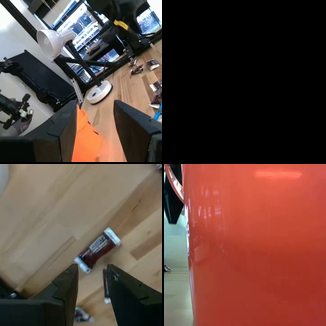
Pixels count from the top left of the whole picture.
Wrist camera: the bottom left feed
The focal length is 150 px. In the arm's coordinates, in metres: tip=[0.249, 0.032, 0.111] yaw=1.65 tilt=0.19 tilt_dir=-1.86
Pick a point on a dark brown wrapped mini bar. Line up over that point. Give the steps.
Dark brown wrapped mini bar: at (97, 251)
Going straight down, the gripper lands at: (102, 236)
Error right in the image ≈ -0.007 m
Error up in the image ≈ -0.024 m
Image right, in the arm's axes = (cos(yaw), sin(yaw)) = (cos(1.65), sin(1.65)) = (-0.079, 0.997)
Image up, in the arm's axes = (-sin(yaw), cos(yaw)) = (-0.997, -0.079)
Move = error right × image right + error up × image up = -0.007 × (-0.079, 0.997) + (-0.024) × (-0.997, -0.079) = (0.024, -0.005) m
New position = tip + move = (0.249, 0.032) + (0.024, -0.005) = (0.273, 0.027) m
Length of the move = √(0.024² + (-0.005)²) = 0.025 m
Lined up before the move (within 0.02 m)? 0.025 ≥ 0.02, so no
